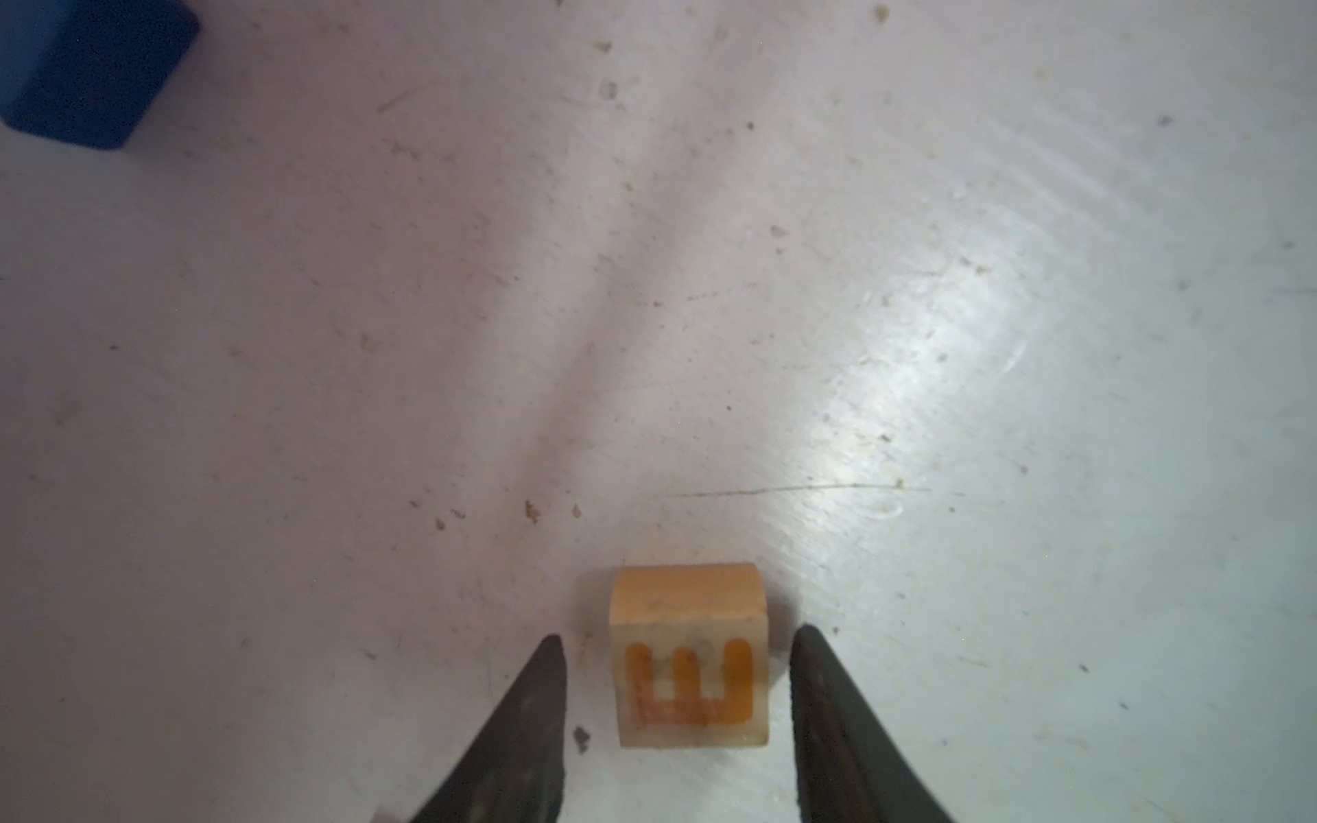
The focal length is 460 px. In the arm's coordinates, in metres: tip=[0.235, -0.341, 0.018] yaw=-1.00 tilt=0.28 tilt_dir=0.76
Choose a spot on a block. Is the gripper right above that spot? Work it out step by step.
Block: at (688, 615)
Going straight down, the gripper lands at: (661, 665)
Error right in the picture ~ 0.005 m
Error up in the picture ~ 0.016 m
Picture right, in the arm's axes = (cos(yaw), sin(yaw)) = (cos(-1.00), sin(-1.00)) = (0.540, -0.841)
Picture up, in the arm's axes = (-sin(yaw), cos(yaw)) = (0.841, 0.540)
Move = error right * picture right + error up * picture up = 0.005 * (0.540, -0.841) + 0.016 * (0.841, 0.540) = (0.016, 0.004) m
Target = tip + move = (0.235, -0.341) + (0.016, 0.004) = (0.251, -0.337) m
Length of the move = sqrt(0.016**2 + 0.004**2) = 0.016 m
Lined up (within 0.02 m)? 0.016 < 0.02, so yes
